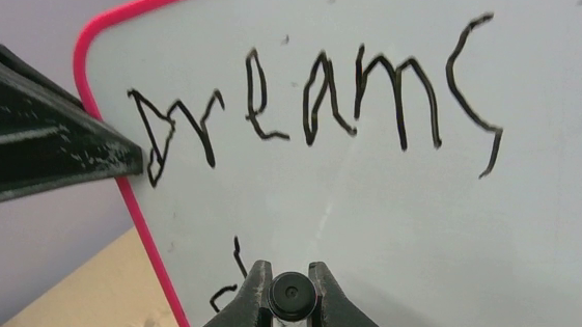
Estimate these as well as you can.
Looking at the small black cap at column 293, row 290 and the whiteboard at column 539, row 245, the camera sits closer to the small black cap.
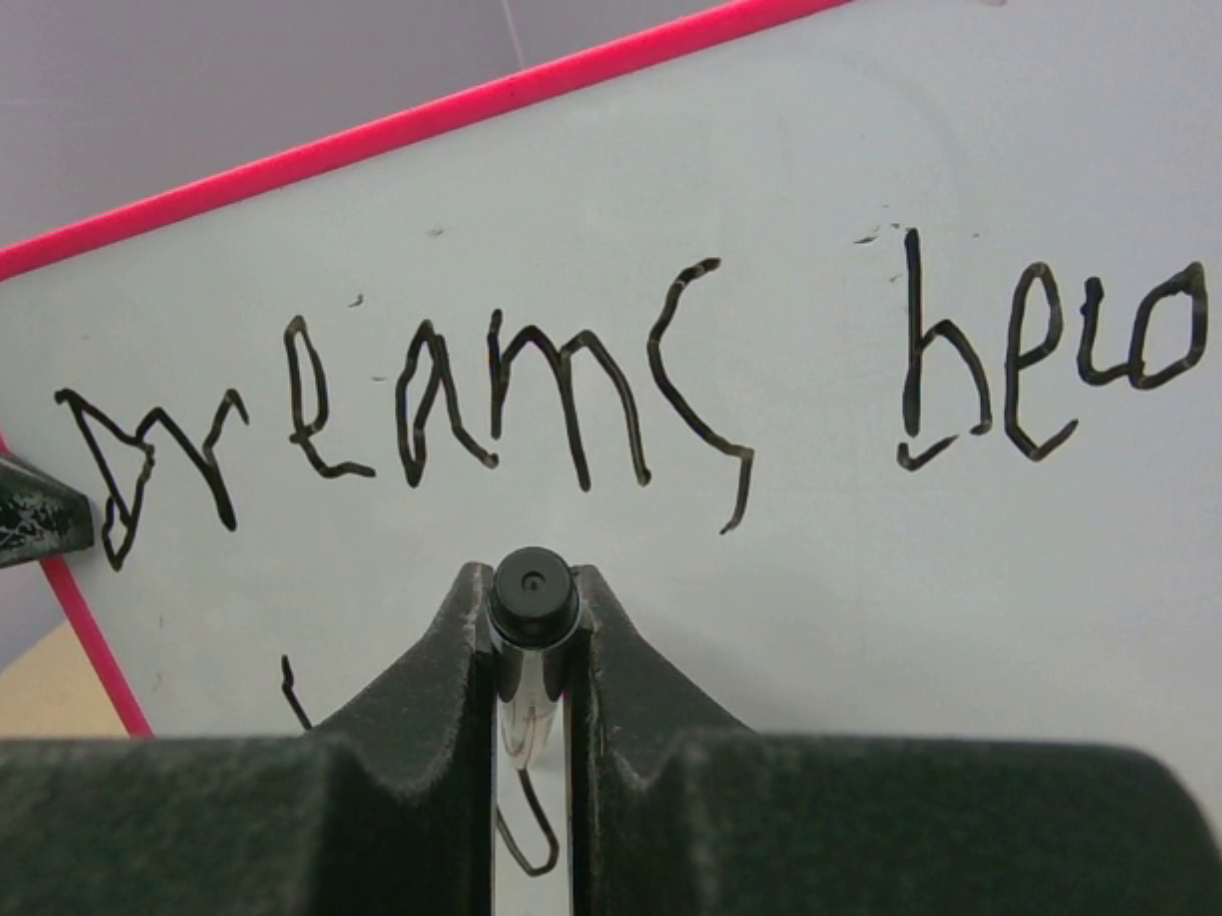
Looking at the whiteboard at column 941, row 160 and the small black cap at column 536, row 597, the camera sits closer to the small black cap.
